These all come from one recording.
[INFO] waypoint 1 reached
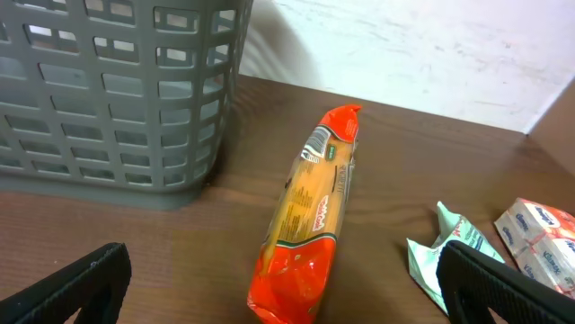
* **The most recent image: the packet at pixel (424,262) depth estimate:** 26.4 cm
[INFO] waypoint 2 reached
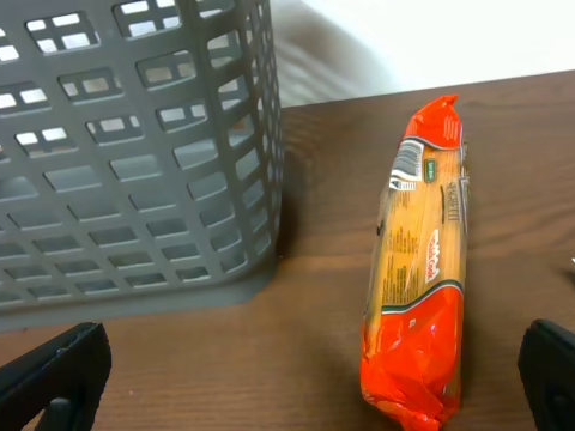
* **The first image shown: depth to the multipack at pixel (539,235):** 30.4 cm
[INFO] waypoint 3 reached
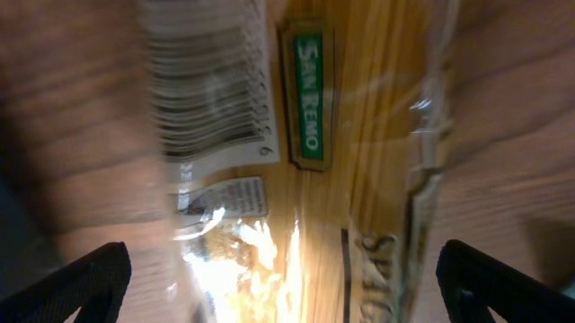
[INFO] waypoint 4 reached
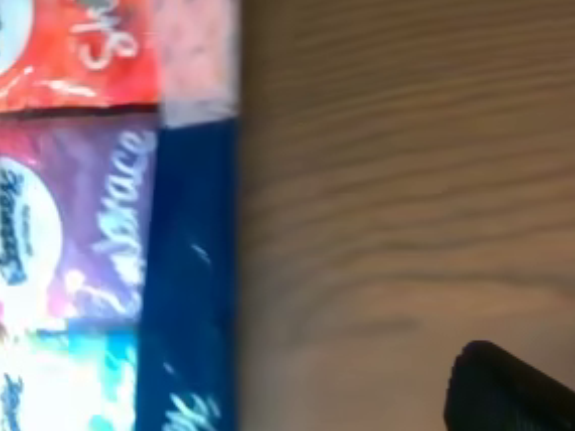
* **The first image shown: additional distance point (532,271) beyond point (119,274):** 21.0 cm
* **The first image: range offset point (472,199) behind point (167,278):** 17.0 cm
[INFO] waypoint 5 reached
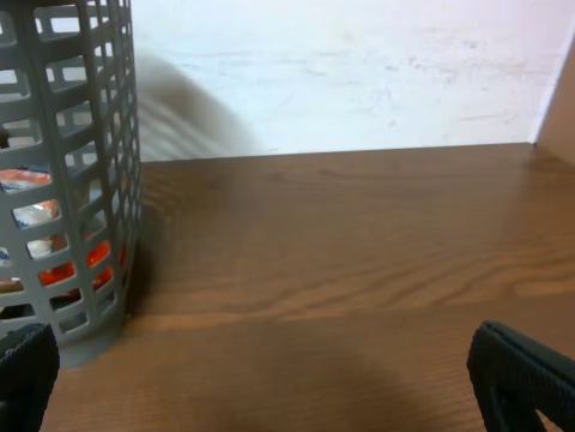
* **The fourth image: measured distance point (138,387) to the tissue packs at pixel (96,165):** 5.9 cm
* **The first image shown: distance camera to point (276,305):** 19.4 cm
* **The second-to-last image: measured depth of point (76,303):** 15.7 cm
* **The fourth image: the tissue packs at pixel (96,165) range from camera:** 14.9 cm
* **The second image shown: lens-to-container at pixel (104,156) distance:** 20.3 cm
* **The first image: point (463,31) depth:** 52.4 cm
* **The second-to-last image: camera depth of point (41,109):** 14.3 cm
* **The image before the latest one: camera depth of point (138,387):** 16.8 cm
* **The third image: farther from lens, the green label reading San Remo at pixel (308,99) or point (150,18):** point (150,18)
